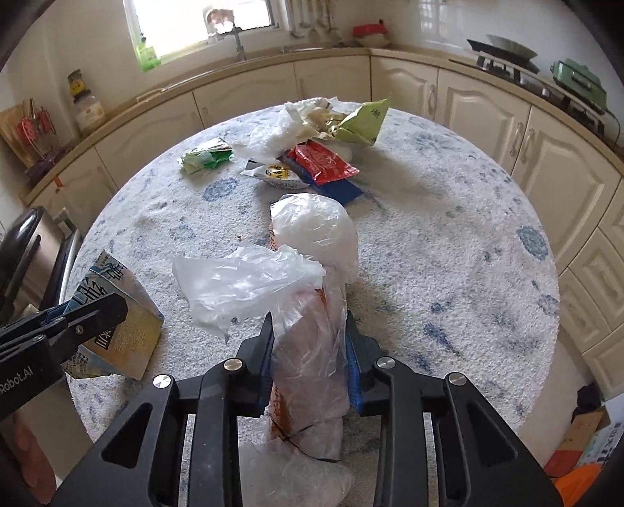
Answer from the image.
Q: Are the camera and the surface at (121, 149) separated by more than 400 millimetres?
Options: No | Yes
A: Yes
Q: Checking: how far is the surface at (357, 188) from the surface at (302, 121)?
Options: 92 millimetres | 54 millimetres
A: 92 millimetres
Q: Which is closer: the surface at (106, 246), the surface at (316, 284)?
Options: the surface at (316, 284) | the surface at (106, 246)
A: the surface at (316, 284)
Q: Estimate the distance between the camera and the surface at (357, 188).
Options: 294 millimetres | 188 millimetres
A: 188 millimetres
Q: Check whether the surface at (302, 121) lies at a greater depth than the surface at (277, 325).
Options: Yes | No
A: Yes
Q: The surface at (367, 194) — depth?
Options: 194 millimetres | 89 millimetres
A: 194 millimetres
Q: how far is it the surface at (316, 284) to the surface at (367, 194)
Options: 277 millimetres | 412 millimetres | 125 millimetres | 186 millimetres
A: 125 millimetres
